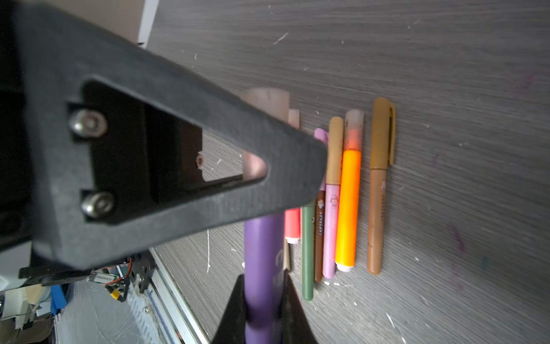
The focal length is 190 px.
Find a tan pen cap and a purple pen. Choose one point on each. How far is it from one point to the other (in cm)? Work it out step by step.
Tan pen cap: pixel (337, 122), depth: about 17.8 cm
Purple pen: pixel (262, 276), depth: about 6.7 cm
Offset across the image: about 10.3 cm
Depth offset = 17.8 - 6.7 = 11.1 cm
Total distance = sqrt(offset across the image^2 + depth offset^2) = sqrt(10.3^2 + 11.1^2) = 15.1 cm
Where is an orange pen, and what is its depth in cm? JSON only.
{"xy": [346, 237], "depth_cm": 16.7}
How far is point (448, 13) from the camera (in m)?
0.153
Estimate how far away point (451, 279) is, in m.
0.135
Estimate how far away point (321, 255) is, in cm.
18.1
